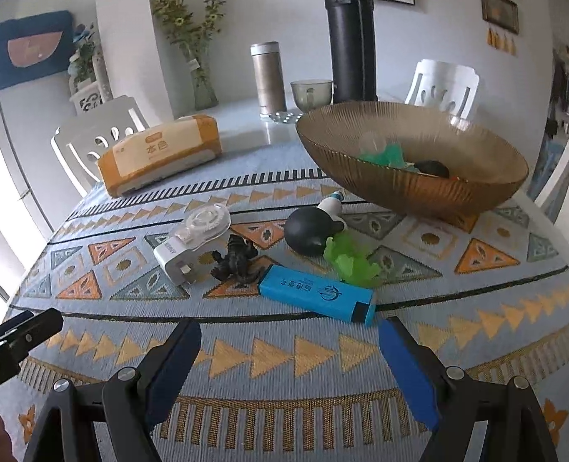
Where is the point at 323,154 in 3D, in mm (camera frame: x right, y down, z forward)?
(31, -62, 198)

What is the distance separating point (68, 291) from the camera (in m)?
0.20

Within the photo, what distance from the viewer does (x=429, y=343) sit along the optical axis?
130 millimetres

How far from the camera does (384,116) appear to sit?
337mm

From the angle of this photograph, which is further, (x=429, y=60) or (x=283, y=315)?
(x=429, y=60)

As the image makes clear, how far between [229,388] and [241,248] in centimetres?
10.3

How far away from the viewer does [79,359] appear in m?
0.14

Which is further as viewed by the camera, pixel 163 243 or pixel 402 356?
pixel 163 243

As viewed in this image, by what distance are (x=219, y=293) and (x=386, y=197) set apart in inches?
5.83

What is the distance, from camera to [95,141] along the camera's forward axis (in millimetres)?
570

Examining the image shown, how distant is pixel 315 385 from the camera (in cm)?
12.3

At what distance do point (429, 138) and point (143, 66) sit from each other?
89.6 centimetres

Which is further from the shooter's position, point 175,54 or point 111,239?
point 175,54

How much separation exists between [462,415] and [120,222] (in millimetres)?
365

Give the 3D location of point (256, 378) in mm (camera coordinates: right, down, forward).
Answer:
(-16, 85, 130)

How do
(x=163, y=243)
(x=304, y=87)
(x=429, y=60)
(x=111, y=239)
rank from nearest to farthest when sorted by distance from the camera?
(x=163, y=243), (x=111, y=239), (x=304, y=87), (x=429, y=60)

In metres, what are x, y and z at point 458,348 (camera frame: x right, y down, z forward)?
(0.110, 0.072, 0.122)

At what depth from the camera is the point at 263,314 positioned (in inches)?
6.49

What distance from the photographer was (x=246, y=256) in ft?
0.63

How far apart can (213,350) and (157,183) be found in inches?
11.90

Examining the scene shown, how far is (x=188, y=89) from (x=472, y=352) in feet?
3.47

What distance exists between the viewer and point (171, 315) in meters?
0.17

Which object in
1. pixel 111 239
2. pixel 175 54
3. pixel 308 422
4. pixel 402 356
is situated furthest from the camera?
pixel 175 54
